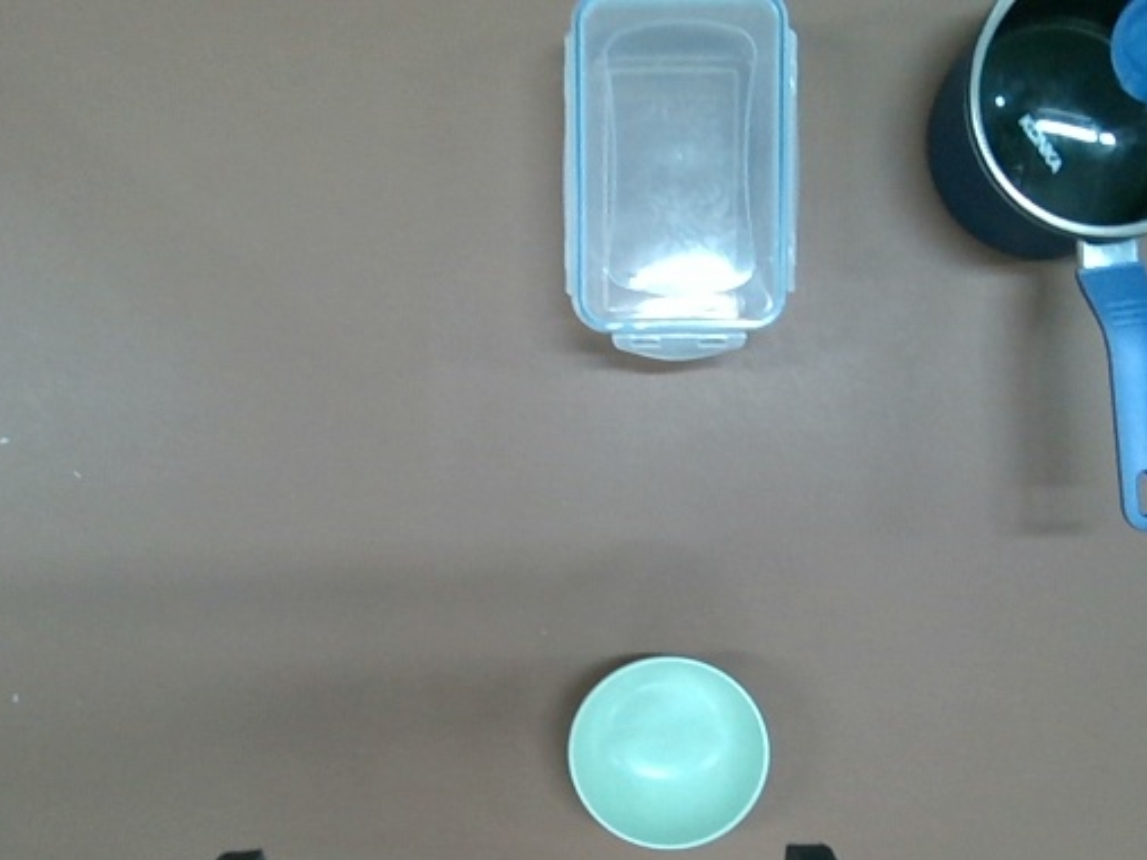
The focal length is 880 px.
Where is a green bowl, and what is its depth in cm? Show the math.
Location: (667, 734)
Opposite edges: (570, 752), (768, 752)
Span in pixels = 768 − 570 = 198 px
Actual span ≈ 13.7 cm
Depth = focal length × actual span ÷ span in pixels = 880 × 13.7 ÷ 198 = 60.9 cm
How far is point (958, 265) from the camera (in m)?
0.598
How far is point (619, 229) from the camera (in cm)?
56.0
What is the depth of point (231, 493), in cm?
63.6
